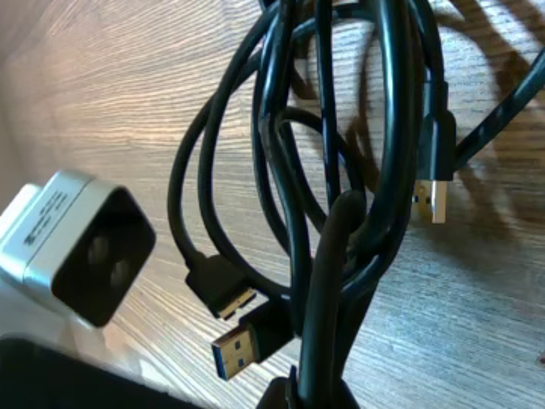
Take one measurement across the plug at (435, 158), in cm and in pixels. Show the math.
True size: about 3.8 cm
Edges: (429, 217), (443, 82)
Size in the image = sqrt((443 - 429)^2 + (217 - 82)^2) = 136 px
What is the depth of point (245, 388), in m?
0.343
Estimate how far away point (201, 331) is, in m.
0.373
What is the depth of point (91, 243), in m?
0.156
